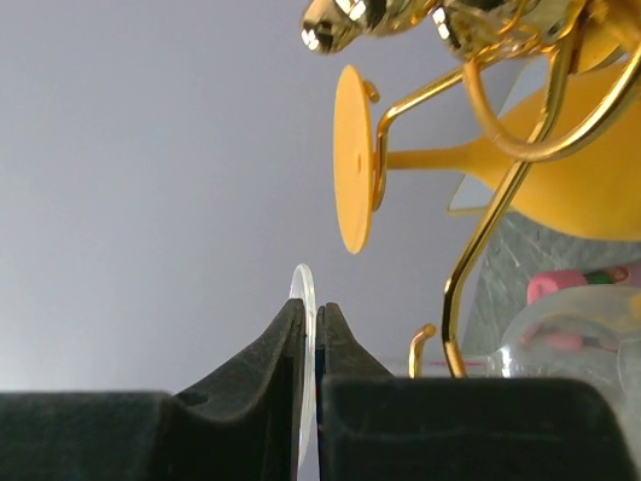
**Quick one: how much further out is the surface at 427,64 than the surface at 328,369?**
0.495 m.

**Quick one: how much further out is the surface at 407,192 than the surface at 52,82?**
0.152 m.

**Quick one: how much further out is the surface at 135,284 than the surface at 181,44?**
0.181 m.

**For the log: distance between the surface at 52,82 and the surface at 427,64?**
0.435 m.

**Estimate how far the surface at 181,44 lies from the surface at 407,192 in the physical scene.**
0.353 m.

